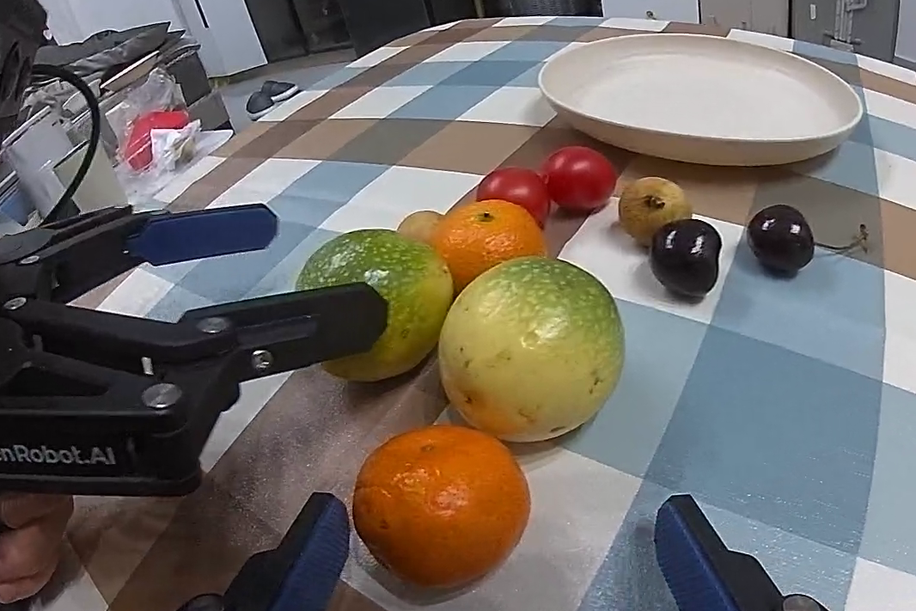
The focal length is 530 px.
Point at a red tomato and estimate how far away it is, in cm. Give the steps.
Pixel: (516, 186)
Edge pixels: (486, 177), (550, 204)
Apparent size = sqrt((550 - 486)**2 + (204 - 177)**2) = 69 px
Real size ~ 2.8 cm
Distance = focal length * real size / apparent size = 530 * 2.8 / 69 = 21.5 cm
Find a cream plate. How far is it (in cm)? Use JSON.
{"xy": [678, 96], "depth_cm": 28.0}
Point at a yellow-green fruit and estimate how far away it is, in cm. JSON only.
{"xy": [649, 201], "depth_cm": 17.5}
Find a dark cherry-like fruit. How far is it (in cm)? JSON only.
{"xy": [687, 247], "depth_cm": 16.0}
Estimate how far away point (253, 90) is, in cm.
220.8
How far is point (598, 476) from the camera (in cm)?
13.6
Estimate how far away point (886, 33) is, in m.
0.960
